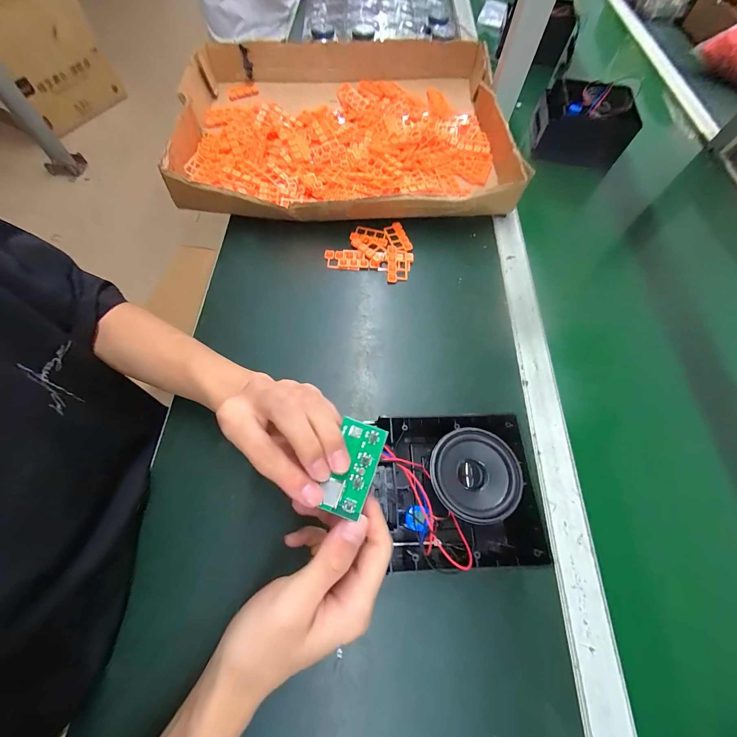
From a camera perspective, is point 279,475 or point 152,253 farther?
point 152,253

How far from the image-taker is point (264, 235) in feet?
1.488

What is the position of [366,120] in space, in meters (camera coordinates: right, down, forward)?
(-0.003, -0.435, 0.556)

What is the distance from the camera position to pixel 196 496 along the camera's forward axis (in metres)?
0.317

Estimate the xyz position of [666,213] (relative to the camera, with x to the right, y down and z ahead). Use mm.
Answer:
(595, -310, 632)

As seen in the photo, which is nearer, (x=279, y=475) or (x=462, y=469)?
(x=279, y=475)

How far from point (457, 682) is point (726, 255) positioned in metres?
0.804

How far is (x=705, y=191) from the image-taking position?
0.584 metres

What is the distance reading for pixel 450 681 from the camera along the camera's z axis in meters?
0.267

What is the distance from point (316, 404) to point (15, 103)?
2236 mm

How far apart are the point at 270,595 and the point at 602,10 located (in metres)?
1.552

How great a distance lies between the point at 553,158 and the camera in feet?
1.916

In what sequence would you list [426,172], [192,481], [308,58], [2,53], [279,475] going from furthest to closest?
[2,53], [308,58], [426,172], [192,481], [279,475]

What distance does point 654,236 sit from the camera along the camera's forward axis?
643 millimetres

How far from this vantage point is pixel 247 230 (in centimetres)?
45.1

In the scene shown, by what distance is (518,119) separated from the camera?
25.95 inches

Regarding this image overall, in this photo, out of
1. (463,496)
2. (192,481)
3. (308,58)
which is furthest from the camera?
(308,58)

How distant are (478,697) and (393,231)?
51.3 cm

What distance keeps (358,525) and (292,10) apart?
1.403m

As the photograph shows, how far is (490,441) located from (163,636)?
0.314 metres

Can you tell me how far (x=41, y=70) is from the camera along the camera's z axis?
4.787 ft

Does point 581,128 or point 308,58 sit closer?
point 581,128

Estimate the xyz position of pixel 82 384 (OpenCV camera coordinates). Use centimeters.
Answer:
(-27.9, 1.6, 30.8)
